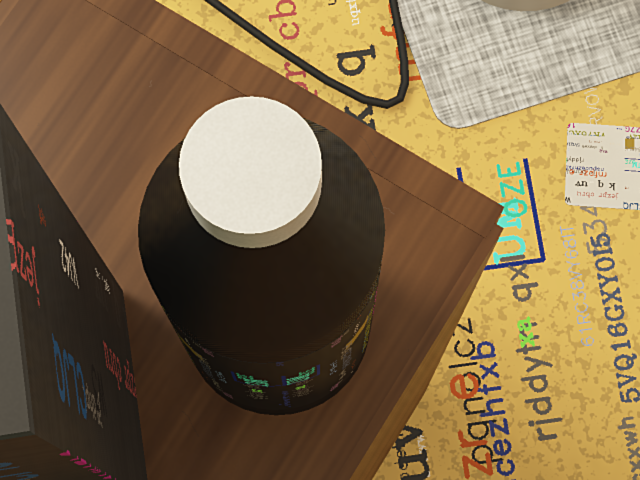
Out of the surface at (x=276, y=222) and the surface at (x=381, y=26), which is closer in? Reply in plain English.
Comparing the surface at (x=276, y=222) with the surface at (x=381, y=26), the nearer to the camera is the surface at (x=276, y=222).
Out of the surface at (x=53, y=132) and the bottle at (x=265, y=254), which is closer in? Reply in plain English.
Comparing the surface at (x=53, y=132) with the bottle at (x=265, y=254), the nearer to the camera is the bottle at (x=265, y=254).
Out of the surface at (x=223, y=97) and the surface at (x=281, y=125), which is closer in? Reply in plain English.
Comparing the surface at (x=223, y=97) with the surface at (x=281, y=125), the nearer to the camera is the surface at (x=281, y=125).
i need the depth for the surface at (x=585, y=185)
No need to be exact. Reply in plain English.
The surface at (x=585, y=185) appears at a camera distance of 94 cm.
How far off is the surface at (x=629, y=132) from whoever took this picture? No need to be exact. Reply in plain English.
The surface at (x=629, y=132) has a depth from the camera of 95 cm.
